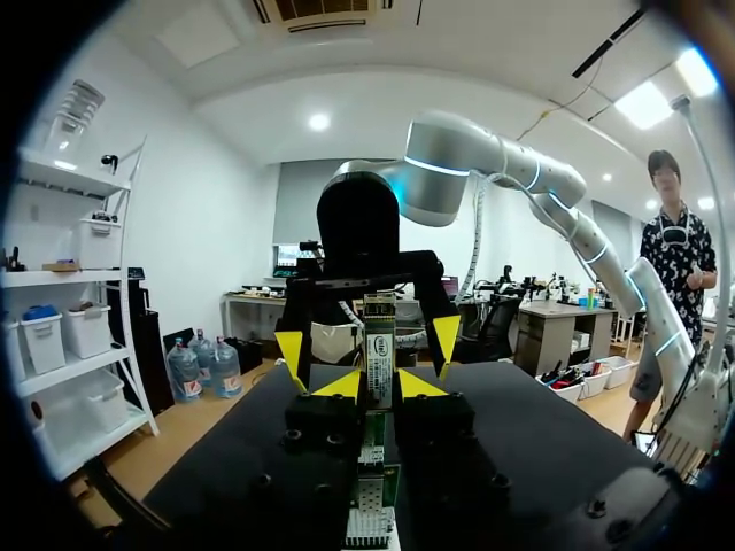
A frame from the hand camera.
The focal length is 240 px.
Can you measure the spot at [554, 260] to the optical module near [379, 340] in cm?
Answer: 375 cm.
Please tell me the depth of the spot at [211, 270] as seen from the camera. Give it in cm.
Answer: 210 cm.
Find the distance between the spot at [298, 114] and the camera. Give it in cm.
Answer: 186 cm.
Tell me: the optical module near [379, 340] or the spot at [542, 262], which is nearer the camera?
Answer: The optical module near [379, 340].
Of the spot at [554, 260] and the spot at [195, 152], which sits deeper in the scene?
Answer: The spot at [554, 260].
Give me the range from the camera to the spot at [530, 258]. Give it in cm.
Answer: 290 cm.
